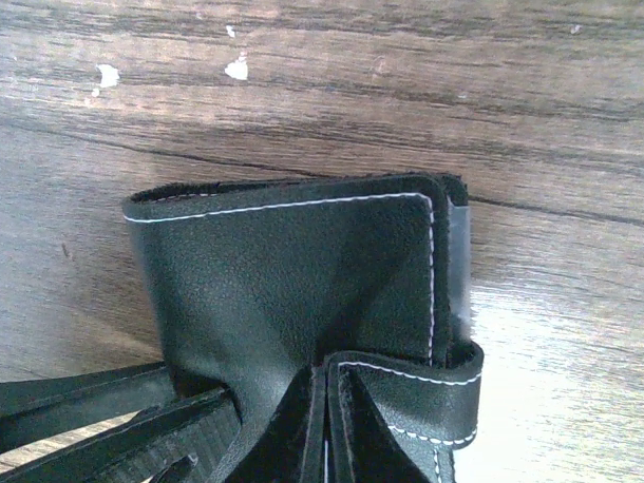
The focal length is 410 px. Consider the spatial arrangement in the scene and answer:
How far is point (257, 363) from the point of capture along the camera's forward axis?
4.17 inches

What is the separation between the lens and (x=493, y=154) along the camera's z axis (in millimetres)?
88

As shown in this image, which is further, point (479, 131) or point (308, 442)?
point (479, 131)

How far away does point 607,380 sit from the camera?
10.3cm

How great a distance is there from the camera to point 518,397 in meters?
0.110

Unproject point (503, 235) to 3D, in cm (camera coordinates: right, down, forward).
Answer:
(4.2, -0.1, 9.5)

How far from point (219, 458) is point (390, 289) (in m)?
0.069

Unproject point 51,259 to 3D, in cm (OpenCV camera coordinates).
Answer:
(-8.0, 0.5, 12.0)

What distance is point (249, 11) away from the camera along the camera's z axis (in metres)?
0.086

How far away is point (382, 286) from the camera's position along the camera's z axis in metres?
0.089

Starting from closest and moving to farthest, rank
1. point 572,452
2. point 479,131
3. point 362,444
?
point 362,444 < point 479,131 < point 572,452

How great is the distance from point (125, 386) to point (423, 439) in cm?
7.8

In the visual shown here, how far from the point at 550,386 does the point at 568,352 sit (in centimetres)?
1.1

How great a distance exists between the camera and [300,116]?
93 mm

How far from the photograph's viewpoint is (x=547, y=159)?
8.7 centimetres

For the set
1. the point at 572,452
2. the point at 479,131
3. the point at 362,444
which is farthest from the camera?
the point at 572,452

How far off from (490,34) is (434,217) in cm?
3.8

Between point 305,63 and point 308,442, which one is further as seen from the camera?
point 305,63

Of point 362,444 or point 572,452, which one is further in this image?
point 572,452

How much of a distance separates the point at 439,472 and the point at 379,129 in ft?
0.270

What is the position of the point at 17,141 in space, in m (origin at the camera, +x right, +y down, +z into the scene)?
(-0.081, -0.026, 0.108)

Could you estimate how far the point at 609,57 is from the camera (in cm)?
7.8

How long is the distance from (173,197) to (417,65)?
64 millimetres
